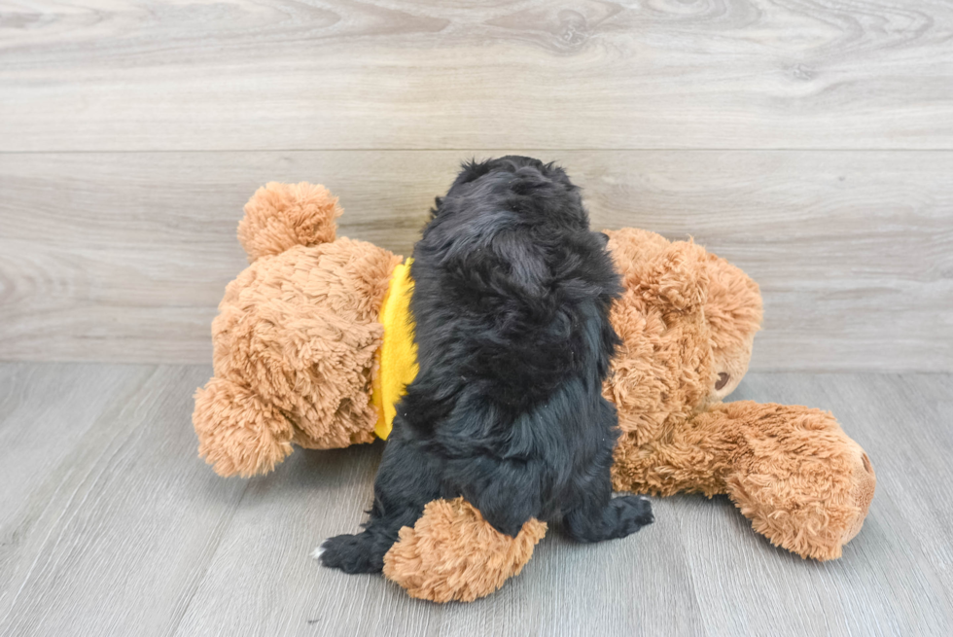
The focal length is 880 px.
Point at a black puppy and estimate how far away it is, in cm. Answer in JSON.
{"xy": [504, 367], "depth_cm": 50.4}
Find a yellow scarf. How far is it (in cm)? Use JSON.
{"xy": [394, 350], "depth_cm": 60.0}
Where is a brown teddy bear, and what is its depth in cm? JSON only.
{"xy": [659, 387], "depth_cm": 62.3}
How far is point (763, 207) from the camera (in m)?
0.73
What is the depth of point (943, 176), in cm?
71.4
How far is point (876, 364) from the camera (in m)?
0.80
